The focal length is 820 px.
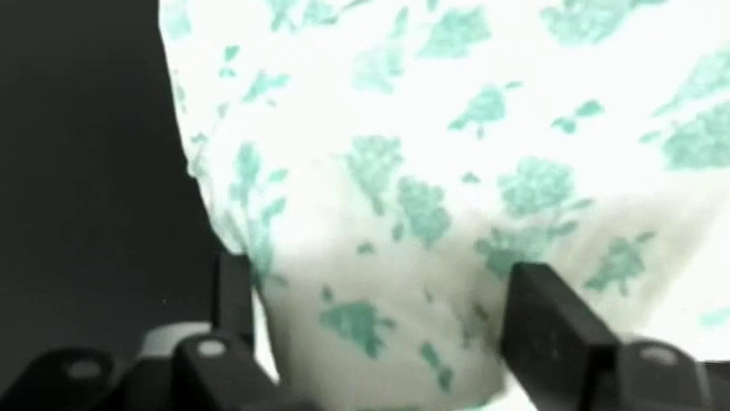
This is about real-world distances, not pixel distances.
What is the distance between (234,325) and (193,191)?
0.332ft

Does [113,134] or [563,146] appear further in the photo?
[113,134]

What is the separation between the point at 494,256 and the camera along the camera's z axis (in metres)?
0.161

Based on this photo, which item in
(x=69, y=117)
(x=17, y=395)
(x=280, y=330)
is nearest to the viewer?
(x=17, y=395)

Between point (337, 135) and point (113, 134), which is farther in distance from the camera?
point (113, 134)

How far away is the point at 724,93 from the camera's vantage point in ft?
0.524

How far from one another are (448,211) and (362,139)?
2.1 centimetres

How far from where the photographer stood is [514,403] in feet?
0.529

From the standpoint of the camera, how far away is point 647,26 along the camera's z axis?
15.8 cm

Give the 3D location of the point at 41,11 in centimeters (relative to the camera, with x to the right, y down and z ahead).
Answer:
(-7.8, -4.7, 18.9)

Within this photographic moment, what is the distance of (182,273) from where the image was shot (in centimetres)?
25.1

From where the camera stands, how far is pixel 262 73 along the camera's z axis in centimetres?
16.1

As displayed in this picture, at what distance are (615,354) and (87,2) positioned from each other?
0.448 ft

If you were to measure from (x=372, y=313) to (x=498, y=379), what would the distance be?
2.8 cm

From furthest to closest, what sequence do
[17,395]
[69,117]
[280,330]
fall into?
[69,117] > [280,330] > [17,395]

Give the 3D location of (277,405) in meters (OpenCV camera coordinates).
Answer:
(-0.011, 0.025, 0.102)

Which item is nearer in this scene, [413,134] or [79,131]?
[413,134]

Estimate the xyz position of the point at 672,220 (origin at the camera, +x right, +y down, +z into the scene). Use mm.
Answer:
(56, 3, 163)

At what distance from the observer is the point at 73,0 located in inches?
7.36

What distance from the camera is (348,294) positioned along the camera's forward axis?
151mm

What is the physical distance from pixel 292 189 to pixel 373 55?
0.098 feet

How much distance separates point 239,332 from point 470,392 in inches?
1.90

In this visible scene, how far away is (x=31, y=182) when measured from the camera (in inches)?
8.92
